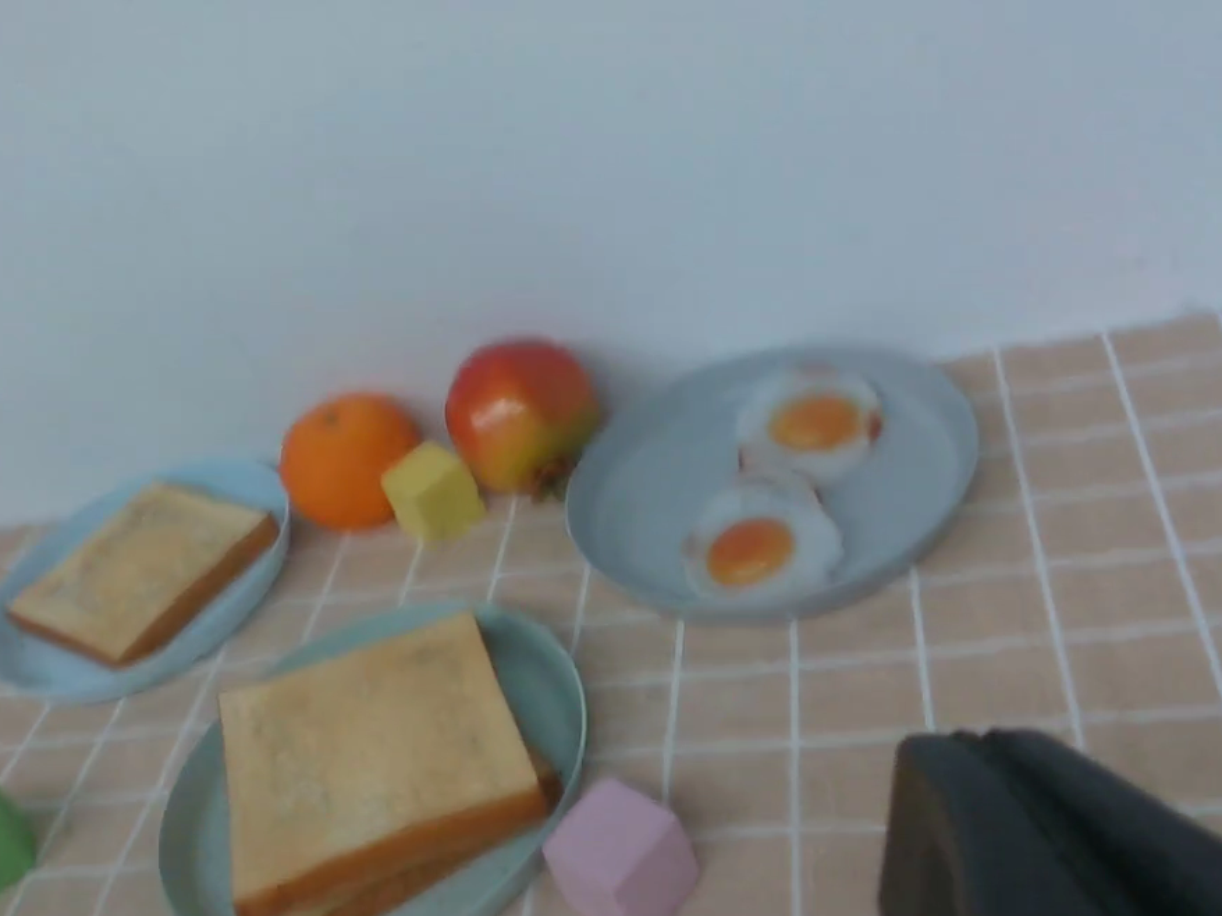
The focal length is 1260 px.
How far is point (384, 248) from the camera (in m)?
0.65
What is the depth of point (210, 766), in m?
0.57
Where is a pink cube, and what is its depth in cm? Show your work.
Position in the image: (618, 851)
Endpoints: (564, 819), (682, 903)
Apparent size = sqrt((682 - 564)^2 + (903 - 819)^2) = 145 px
Physical size: about 4.9 cm
Depth = focal length * physical size / apparent size = 1260 * 4.9 / 145 = 42.6 cm
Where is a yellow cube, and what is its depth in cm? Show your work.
Position in the image: (432, 492)
Endpoints: (412, 452), (454, 536)
Apparent size = sqrt((454 - 412)^2 + (536 - 452)^2) = 94 px
Physical size: about 4.9 cm
Depth = focal length * physical size / apparent size = 1260 * 4.9 / 94 = 65.7 cm
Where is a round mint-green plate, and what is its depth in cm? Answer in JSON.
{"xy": [464, 902], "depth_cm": 47.4}
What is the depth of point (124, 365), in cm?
73.2
